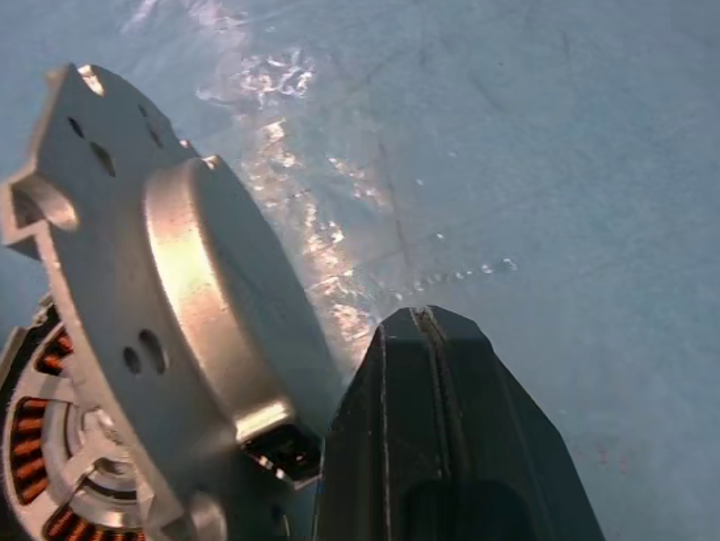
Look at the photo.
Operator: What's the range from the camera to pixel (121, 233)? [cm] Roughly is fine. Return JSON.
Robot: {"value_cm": 8}
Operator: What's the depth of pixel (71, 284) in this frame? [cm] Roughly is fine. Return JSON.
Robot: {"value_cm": 7}
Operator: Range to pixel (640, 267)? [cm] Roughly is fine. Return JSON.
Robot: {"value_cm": 19}
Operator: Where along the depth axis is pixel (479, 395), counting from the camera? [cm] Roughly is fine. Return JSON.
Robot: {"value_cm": 7}
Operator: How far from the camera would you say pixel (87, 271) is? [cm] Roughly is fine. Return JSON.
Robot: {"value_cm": 7}
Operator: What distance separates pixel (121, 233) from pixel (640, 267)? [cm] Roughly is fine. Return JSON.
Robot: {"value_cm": 17}
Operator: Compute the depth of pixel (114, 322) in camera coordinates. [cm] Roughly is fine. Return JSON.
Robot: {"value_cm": 7}
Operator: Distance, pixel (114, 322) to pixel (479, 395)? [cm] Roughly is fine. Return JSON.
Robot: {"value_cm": 5}
